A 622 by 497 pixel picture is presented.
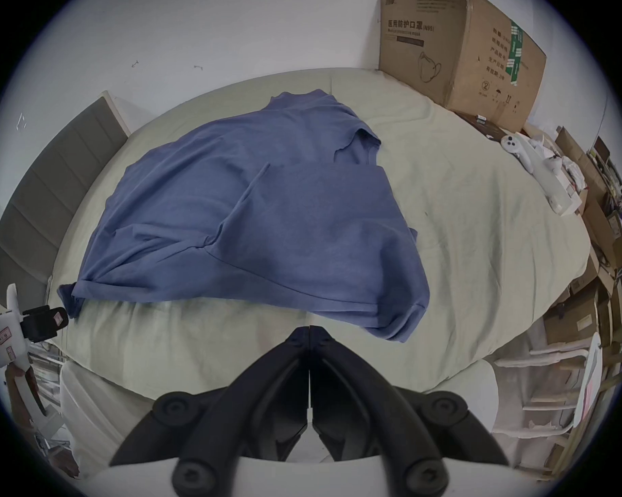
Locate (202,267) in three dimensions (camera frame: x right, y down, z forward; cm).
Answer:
(-11.0, 1.9, 17.6)

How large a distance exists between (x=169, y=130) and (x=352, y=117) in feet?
1.955

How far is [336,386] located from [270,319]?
111mm

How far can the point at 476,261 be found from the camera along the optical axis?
174 mm

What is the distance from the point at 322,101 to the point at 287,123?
0.120 metres

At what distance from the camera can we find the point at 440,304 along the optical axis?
15.8 centimetres

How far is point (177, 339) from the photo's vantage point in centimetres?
15.7

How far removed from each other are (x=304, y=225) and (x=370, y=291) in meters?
0.089

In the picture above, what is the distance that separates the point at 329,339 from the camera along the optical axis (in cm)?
8.8

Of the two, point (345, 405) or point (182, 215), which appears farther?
point (182, 215)

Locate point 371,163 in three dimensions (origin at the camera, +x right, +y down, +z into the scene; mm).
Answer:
(90, -126, 258)

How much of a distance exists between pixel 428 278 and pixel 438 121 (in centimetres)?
42.8

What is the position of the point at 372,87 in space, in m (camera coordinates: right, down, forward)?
(0.203, -0.524, 0.463)

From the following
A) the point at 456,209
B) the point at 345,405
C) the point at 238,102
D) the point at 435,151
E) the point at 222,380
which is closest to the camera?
the point at 345,405

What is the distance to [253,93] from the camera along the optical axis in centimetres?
49.9

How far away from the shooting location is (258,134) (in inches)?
12.65

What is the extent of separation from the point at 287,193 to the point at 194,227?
0.127 m

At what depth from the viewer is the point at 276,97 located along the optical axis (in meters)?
0.403

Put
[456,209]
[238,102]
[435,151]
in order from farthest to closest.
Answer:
[238,102] > [435,151] > [456,209]

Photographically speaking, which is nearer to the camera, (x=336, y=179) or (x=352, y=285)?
(x=352, y=285)

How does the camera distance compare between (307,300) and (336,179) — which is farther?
(336,179)

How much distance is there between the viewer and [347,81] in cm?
50.7

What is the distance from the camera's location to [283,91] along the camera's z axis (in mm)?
472
